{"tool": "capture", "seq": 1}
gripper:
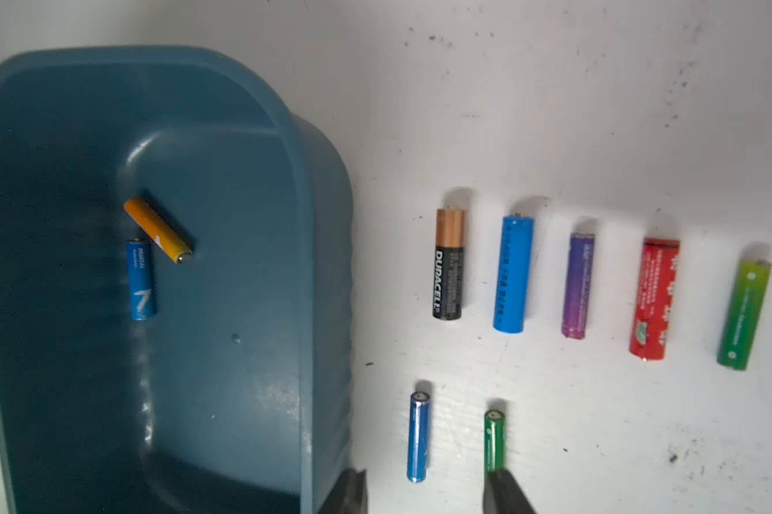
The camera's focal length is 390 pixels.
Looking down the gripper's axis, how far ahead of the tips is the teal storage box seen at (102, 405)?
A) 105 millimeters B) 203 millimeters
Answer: A) 105 millimeters
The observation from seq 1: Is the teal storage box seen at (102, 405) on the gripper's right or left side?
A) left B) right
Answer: A) left
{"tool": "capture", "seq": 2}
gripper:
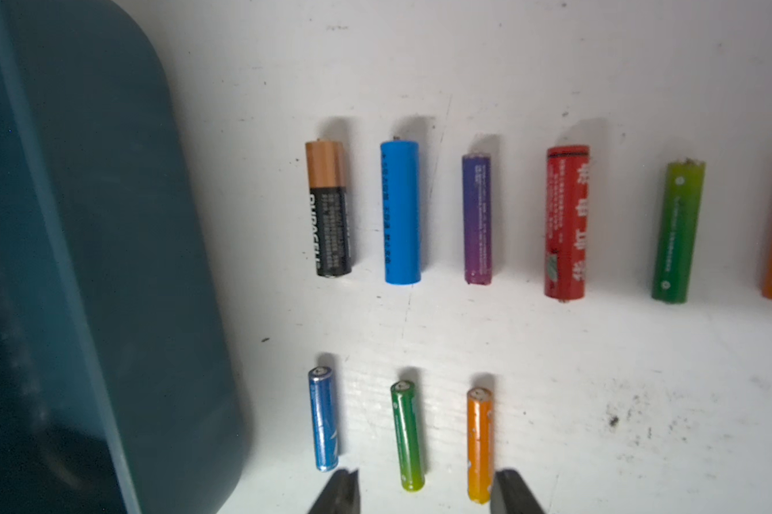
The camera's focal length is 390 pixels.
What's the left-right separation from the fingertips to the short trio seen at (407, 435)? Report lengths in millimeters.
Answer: 4 millimeters to the left.
